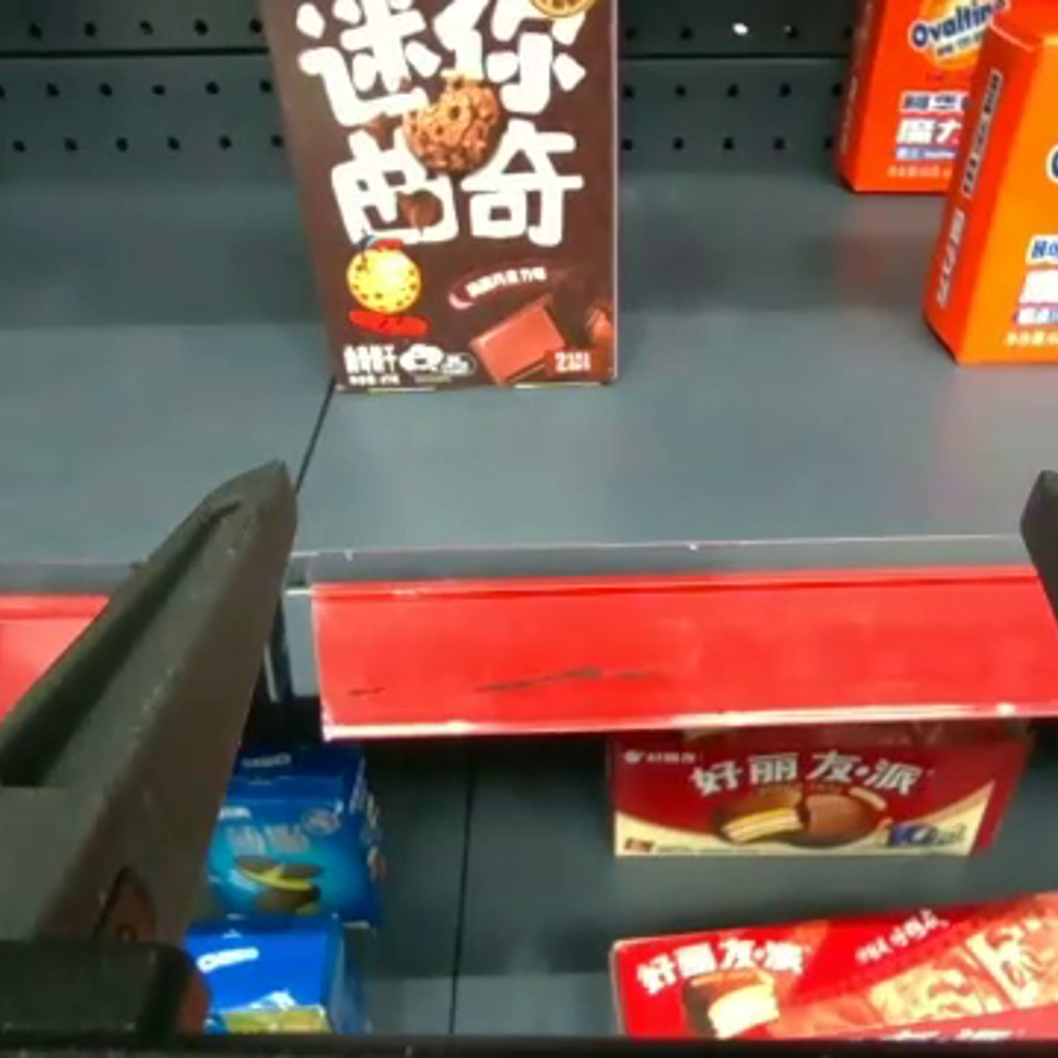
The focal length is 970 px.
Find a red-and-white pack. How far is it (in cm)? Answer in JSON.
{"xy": [977, 971], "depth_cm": 47.0}
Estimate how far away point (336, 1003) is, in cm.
48.1
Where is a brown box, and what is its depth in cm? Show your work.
Position in the image: (448, 92)
Endpoints: (301, 195), (615, 195)
Apparent size = 615 - 301 = 314 px
Actual size: about 9.1 cm
Distance = focal length * actual size / apparent size = 970 * 9.1 / 314 = 28.1 cm
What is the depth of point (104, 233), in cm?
41.5
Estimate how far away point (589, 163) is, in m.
0.278
